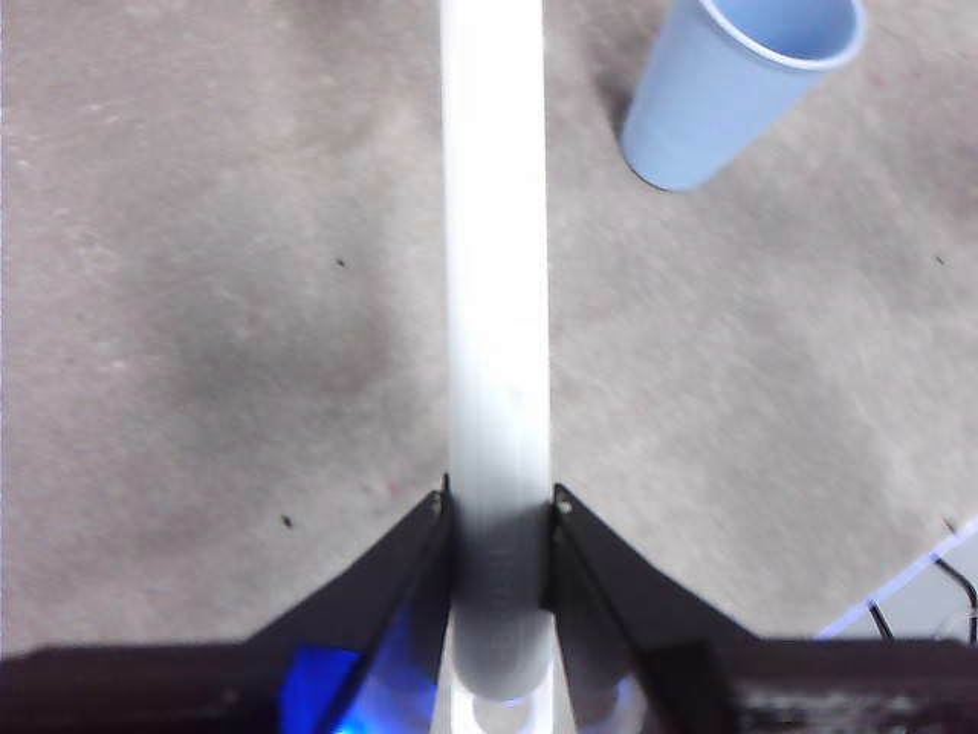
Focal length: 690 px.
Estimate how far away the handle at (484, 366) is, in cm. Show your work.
Actual size ≈ 1.7 cm
Edge pixels: (448, 367), (547, 366)
Size in the image = √((547 − 448)² + (367 − 366)²) = 99 px
Distance from the camera = focal length × actual size / size in the image = 690 × 1.7 / 99 = 11.8 cm
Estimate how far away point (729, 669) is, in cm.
5.5
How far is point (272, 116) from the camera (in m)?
0.347
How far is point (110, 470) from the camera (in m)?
0.272
